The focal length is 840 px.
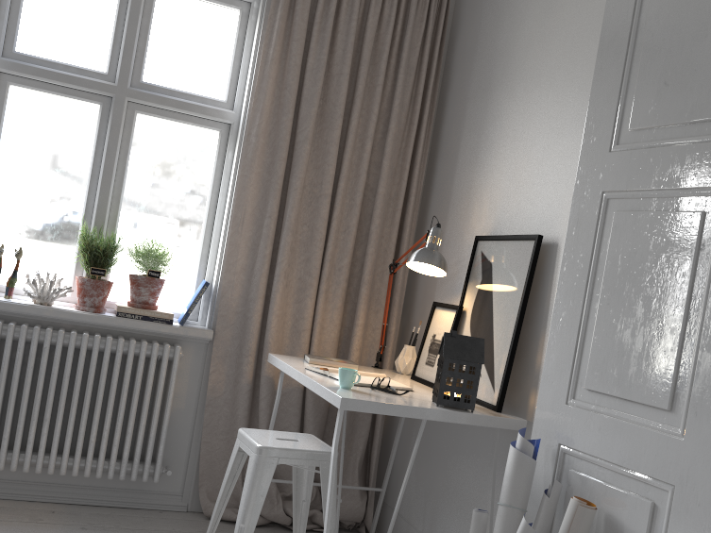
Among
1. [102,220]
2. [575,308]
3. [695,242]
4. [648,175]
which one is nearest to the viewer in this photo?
[695,242]

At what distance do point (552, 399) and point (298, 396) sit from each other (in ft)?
5.21

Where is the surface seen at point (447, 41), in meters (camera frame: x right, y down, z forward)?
(0.44, -1.08, 4.06)

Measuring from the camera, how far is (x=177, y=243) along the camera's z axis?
151 inches

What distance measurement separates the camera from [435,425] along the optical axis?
3444 millimetres

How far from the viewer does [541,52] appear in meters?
3.13

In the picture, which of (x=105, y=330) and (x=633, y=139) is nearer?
(x=633, y=139)

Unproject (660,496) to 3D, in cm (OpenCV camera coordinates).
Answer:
(74, 56, 198)

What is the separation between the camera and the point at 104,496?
3.62 m

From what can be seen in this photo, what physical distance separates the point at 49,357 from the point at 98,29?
1426 millimetres

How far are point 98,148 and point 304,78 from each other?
0.95 meters

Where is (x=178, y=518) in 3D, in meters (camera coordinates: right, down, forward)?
(-0.76, 1.09, 3.60)

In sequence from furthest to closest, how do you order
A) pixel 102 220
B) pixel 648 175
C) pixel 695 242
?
pixel 102 220 > pixel 648 175 > pixel 695 242

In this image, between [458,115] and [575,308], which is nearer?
[575,308]

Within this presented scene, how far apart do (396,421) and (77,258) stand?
1.60 metres

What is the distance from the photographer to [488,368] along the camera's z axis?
2.92 m

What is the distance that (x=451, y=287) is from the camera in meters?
3.53

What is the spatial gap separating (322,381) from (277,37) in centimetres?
165

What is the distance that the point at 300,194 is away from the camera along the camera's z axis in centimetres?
371

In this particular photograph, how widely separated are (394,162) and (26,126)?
160 cm

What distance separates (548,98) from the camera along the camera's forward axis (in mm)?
3023

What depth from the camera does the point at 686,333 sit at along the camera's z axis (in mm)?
1999

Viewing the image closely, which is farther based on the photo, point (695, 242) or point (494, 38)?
point (494, 38)
